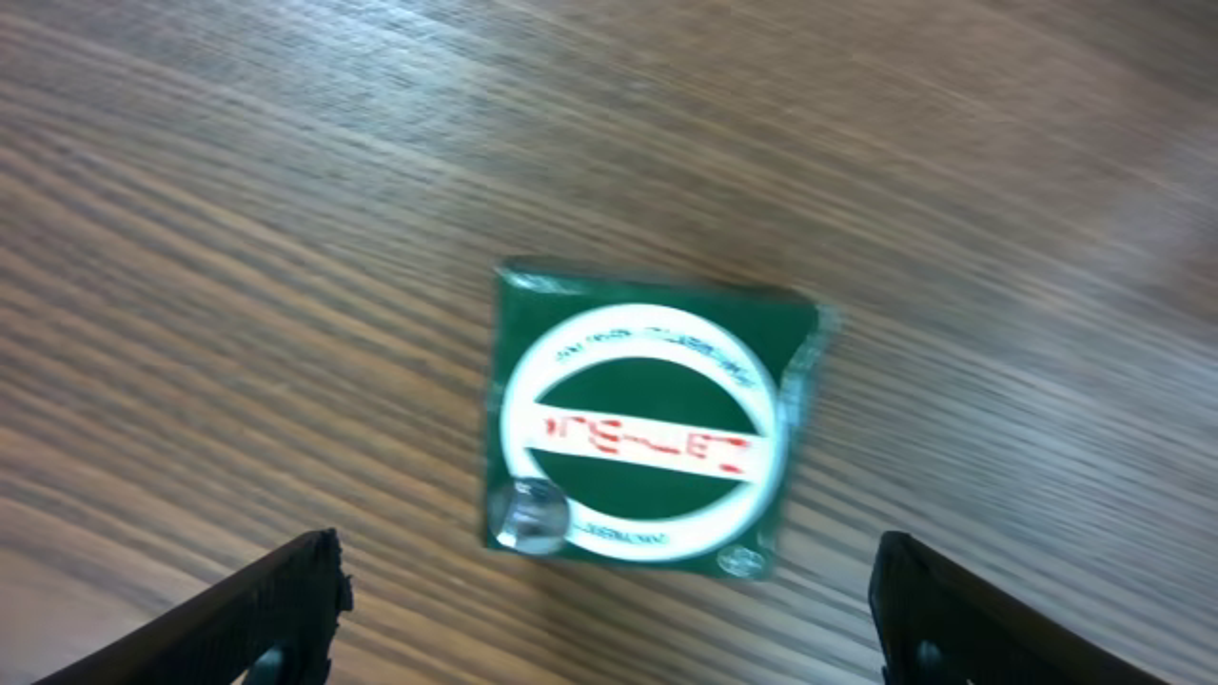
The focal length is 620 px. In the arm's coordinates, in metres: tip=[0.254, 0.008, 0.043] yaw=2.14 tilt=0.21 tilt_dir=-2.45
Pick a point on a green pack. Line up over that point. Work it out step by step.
Green pack: pixel (649, 400)
Where the gripper would land: (613, 451)
Gap right in the picture ≈ 0.008 m
Gap up in the picture ≈ 0.012 m
Picture right, in the arm's axes = (cos(yaw), sin(yaw)) = (cos(2.14), sin(2.14)) = (-0.539, 0.842)
Picture up, in the arm's axes = (-sin(yaw), cos(yaw)) = (-0.842, -0.539)
Move = gap right · picture right + gap up · picture up = 0.008 · (-0.539, 0.842) + 0.012 · (-0.842, -0.539) = (-0.014, 0.000) m
Goal = tip + move = (0.254, 0.008) + (-0.014, 0.000) = (0.240, 0.008) m
Distance to move = √((-0.014)² + 0.000²) = 0.014 m
Lined up to begin with (within 0.02 m)? 0.014 < 0.02, so yes
